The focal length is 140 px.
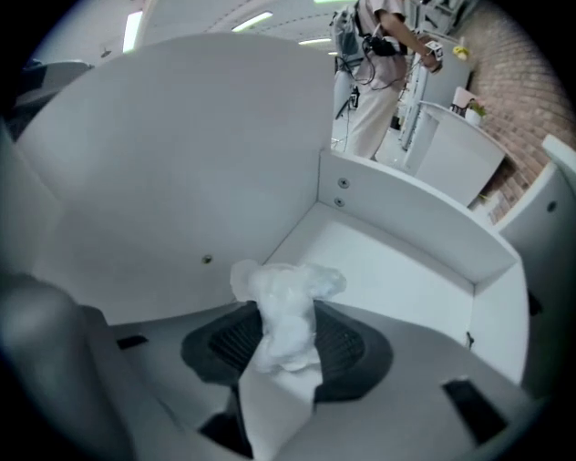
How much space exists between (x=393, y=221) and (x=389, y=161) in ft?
5.507

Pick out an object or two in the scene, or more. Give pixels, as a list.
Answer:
- white wad (291, 292)

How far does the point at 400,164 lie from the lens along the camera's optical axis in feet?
3.972

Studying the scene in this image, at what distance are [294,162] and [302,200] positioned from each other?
51 mm

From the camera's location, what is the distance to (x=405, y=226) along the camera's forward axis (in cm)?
13.5

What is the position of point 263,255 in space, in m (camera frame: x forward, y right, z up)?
(0.143, -0.026, -0.027)

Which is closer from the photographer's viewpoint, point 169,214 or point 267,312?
point 169,214

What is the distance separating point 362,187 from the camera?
0.472 ft

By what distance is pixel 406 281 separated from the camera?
125mm

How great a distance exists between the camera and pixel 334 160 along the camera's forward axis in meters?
0.145

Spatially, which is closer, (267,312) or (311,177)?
(267,312)

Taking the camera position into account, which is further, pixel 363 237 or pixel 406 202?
pixel 363 237

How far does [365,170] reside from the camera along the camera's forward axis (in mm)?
128

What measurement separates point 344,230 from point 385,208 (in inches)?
2.17

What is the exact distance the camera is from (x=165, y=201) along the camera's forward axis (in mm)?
51

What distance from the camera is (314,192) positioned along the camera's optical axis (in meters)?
0.181

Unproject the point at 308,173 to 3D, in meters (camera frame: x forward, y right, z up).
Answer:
(0.148, 0.023, 0.065)

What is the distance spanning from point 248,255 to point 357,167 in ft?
0.474
